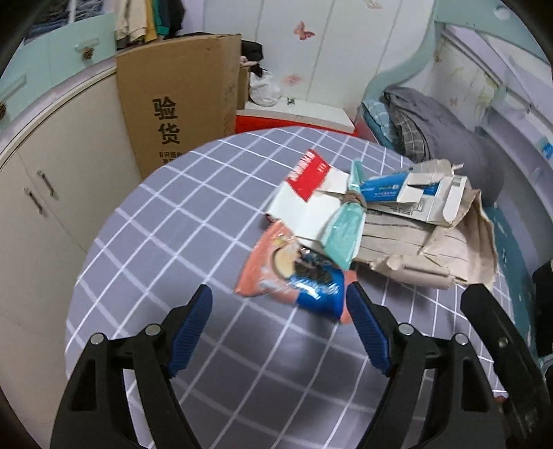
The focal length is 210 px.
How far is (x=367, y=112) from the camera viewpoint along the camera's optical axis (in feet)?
3.85

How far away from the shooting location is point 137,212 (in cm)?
17.4

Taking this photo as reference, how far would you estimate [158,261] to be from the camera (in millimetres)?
151

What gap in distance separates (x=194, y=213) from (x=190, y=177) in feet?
0.17

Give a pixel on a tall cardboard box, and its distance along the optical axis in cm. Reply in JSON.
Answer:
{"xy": [180, 100], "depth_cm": 62.1}

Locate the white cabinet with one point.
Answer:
[52, 180]

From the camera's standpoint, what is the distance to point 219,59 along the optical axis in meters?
0.51

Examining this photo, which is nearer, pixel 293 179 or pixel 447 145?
pixel 293 179

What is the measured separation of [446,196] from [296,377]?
7.14 inches

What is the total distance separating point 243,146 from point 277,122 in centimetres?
94.2

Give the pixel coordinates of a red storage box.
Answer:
(277, 123)

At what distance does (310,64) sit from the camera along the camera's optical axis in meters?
1.04

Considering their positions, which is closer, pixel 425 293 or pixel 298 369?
pixel 298 369

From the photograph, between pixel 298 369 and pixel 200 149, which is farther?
pixel 200 149

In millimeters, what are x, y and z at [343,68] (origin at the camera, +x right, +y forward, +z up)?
(424, 1036, 1044)

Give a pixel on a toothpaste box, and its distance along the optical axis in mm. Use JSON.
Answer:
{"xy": [415, 193], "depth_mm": 160}

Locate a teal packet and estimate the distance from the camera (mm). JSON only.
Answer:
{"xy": [346, 231], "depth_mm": 163}

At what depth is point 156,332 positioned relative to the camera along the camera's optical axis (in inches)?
2.58

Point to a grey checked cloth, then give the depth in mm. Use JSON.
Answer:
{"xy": [194, 242], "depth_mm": 166}

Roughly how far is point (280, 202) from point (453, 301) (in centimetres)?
21.4

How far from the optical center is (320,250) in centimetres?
16.7

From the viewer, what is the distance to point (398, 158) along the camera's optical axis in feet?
1.02

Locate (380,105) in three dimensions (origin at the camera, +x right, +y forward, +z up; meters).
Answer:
(0.666, 1.096, 0.813)
